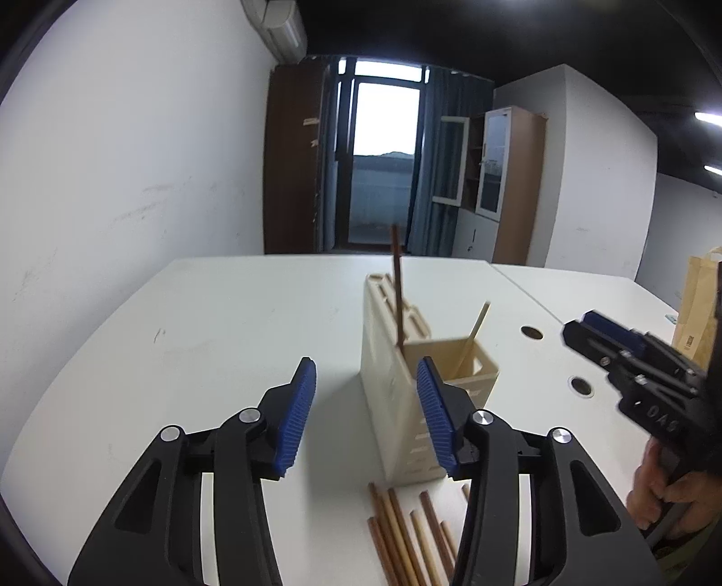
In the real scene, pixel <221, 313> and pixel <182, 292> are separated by 180 millimeters, point to point.
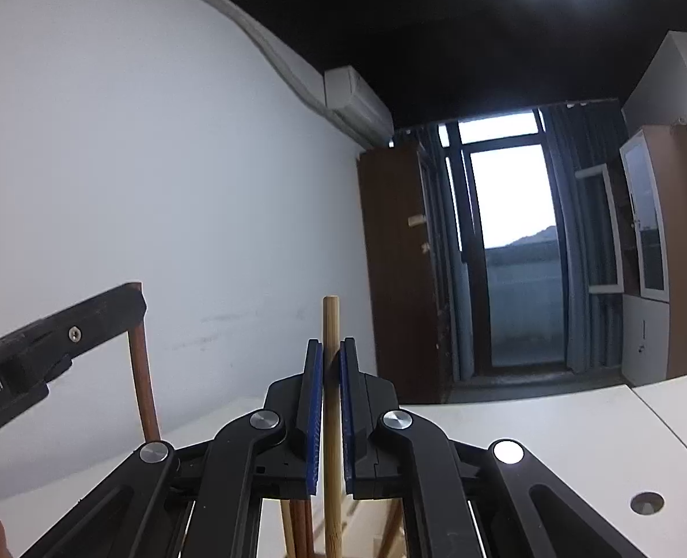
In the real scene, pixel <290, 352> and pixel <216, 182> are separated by 727 millimeters, point to point.
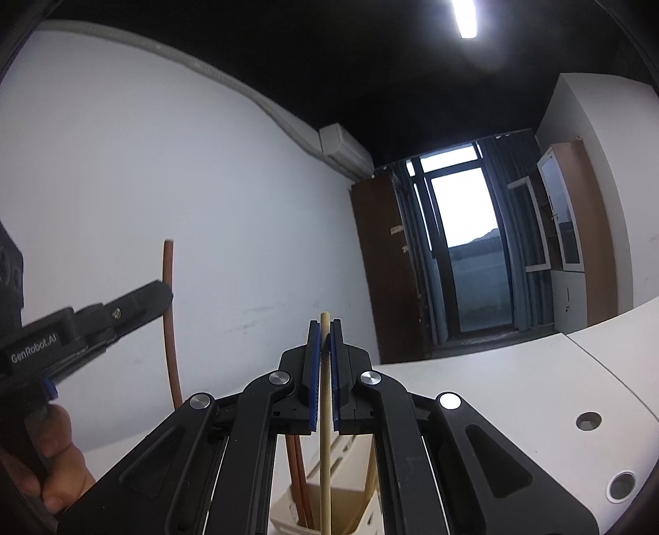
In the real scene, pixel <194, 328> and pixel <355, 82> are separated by 1969 millimeters, point to point.
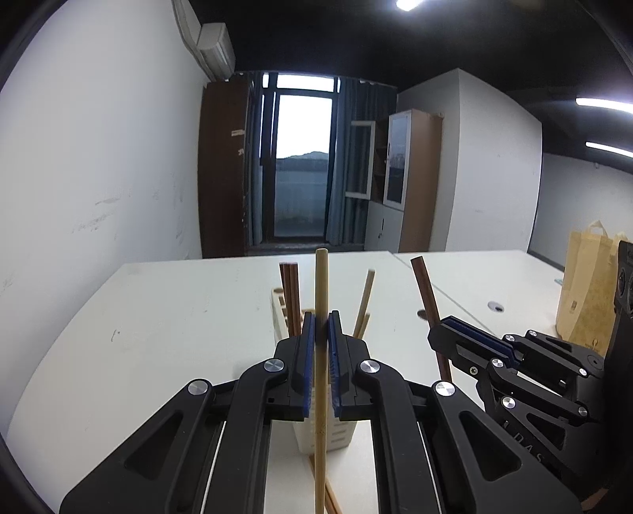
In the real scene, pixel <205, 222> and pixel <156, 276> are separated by 1503 millimeters, point to point.
